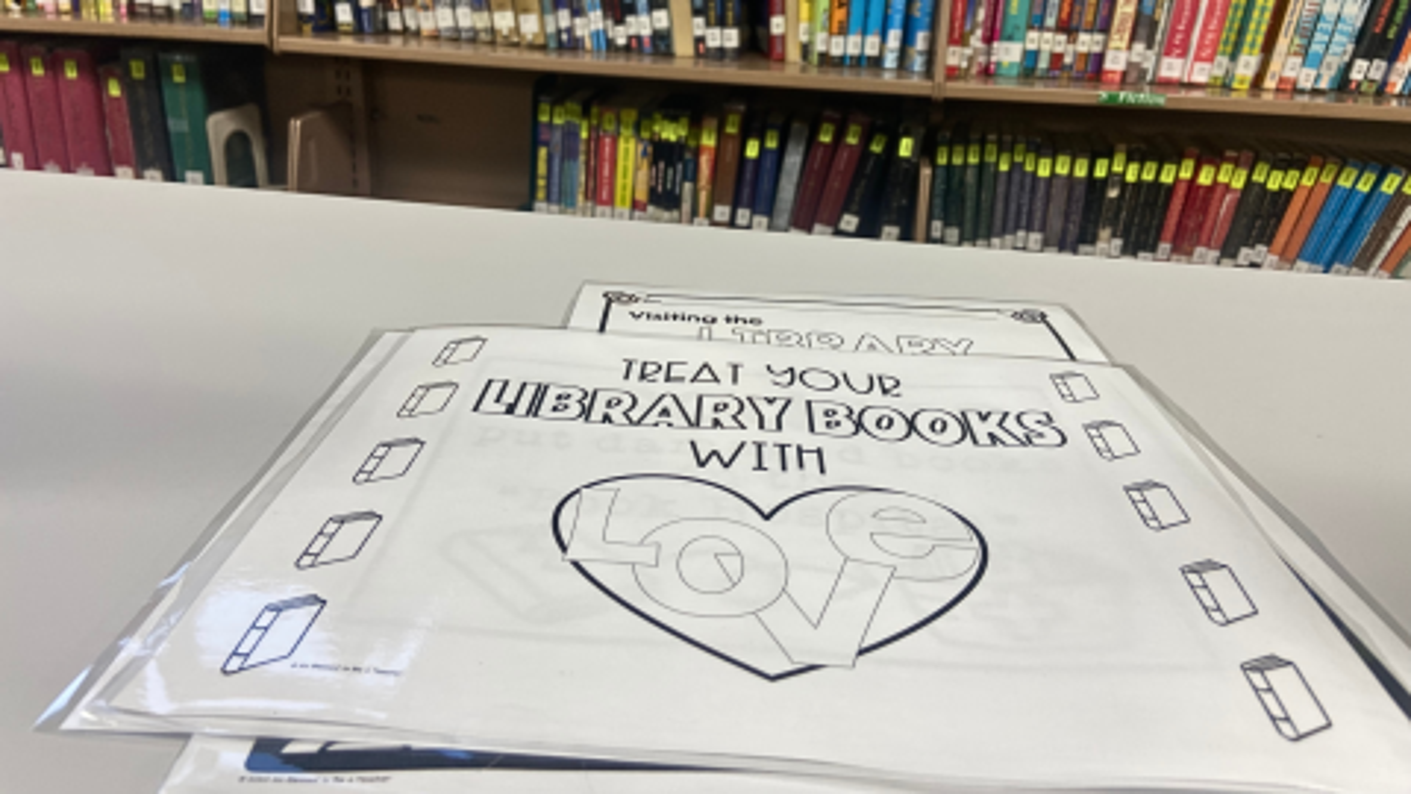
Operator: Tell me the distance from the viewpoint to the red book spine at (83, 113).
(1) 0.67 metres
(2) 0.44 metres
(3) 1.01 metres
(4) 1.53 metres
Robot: 4
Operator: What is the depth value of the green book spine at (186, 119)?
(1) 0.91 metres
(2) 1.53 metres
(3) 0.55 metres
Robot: 2
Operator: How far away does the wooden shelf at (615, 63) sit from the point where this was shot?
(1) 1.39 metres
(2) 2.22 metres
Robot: 1
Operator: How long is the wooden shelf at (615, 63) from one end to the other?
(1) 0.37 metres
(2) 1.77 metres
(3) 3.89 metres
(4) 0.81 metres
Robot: 4
